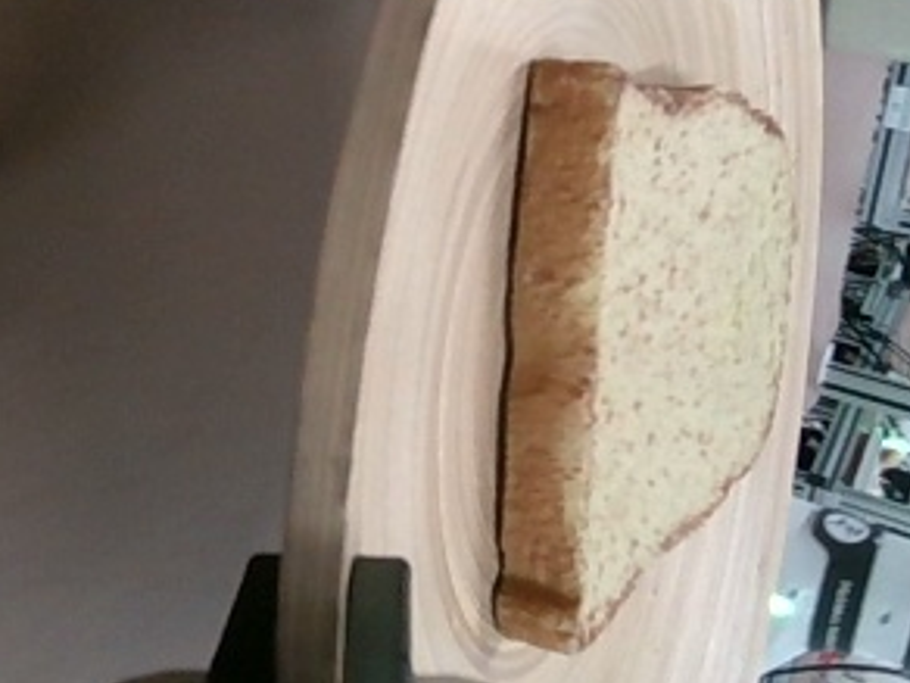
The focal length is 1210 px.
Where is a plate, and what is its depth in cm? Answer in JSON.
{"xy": [609, 17], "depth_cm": 24.6}
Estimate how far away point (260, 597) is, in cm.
14.8
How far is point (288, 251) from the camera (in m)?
0.342
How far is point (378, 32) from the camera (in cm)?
14.2
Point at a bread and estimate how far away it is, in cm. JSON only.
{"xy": [649, 344], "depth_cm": 24.5}
